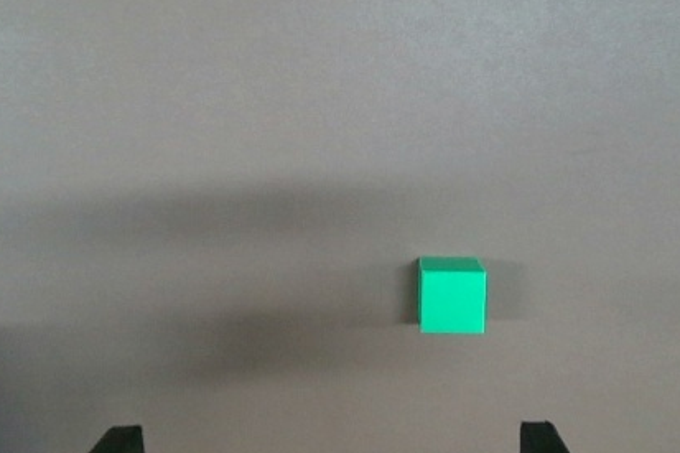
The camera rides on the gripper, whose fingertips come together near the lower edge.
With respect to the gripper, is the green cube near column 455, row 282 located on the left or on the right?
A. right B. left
A
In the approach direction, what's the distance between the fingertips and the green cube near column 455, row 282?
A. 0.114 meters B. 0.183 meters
B
